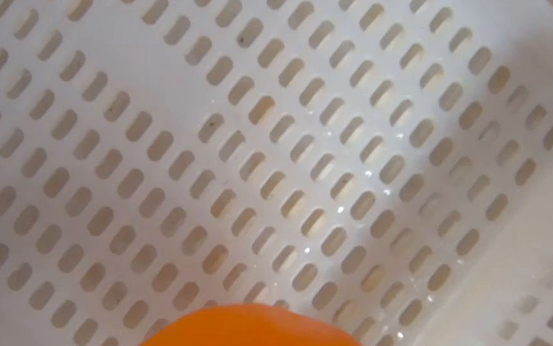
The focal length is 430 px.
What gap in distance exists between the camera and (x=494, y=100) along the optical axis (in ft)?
0.534

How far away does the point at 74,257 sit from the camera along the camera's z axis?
14.4 centimetres

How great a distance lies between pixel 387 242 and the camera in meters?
0.158

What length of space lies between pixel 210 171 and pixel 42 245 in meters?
0.063

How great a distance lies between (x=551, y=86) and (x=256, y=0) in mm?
110

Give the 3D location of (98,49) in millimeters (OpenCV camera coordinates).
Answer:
(-60, -38, 146)

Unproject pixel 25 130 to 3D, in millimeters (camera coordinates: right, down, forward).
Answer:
(-85, -13, 143)

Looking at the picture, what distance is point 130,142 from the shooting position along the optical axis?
0.147 meters

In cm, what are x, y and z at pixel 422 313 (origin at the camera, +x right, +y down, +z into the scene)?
(5.4, 4.9, 16.0)

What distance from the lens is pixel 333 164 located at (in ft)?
0.512

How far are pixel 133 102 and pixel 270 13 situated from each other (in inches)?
2.16

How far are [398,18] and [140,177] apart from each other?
104 mm

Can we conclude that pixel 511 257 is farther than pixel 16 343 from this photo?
Yes

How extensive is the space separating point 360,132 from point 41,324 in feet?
0.425

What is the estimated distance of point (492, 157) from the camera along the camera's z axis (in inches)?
6.41

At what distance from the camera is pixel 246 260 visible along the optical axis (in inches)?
5.95

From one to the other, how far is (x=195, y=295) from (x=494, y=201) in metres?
0.114

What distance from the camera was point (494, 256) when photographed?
16.2cm

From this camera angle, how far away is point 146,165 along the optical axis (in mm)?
147
